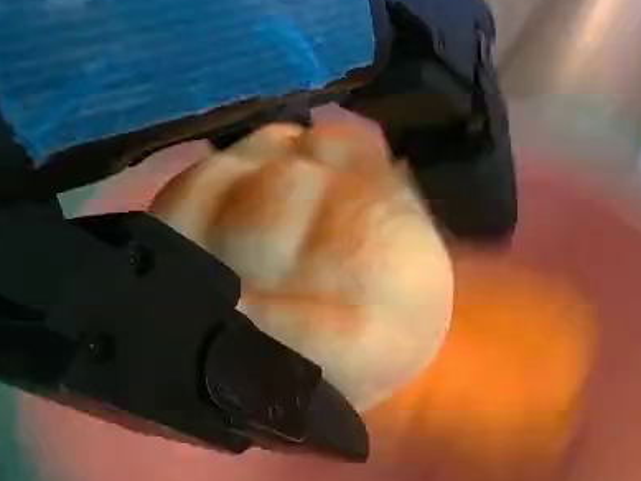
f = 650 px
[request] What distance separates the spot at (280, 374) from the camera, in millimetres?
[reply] Roughly 102 millimetres.
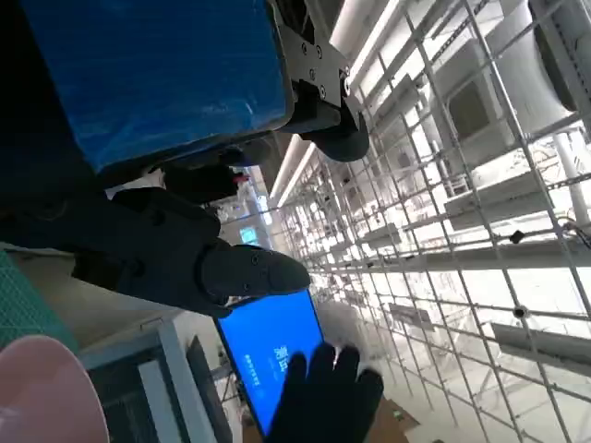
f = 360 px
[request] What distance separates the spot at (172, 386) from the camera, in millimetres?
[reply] Roughly 1114 millimetres.
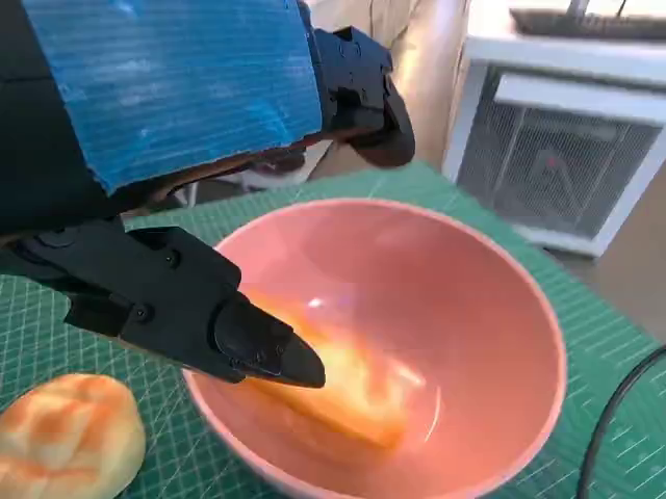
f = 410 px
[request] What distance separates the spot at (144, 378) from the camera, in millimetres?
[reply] Roughly 281 millimetres.
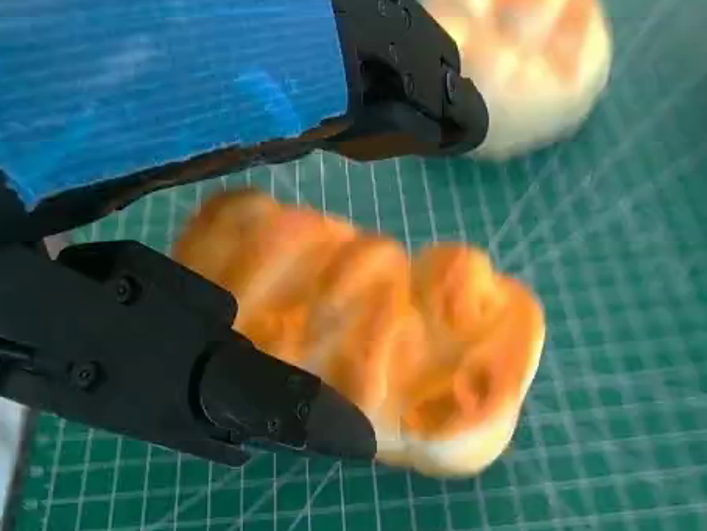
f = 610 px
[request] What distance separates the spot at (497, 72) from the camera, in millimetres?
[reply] Roughly 202 millimetres.
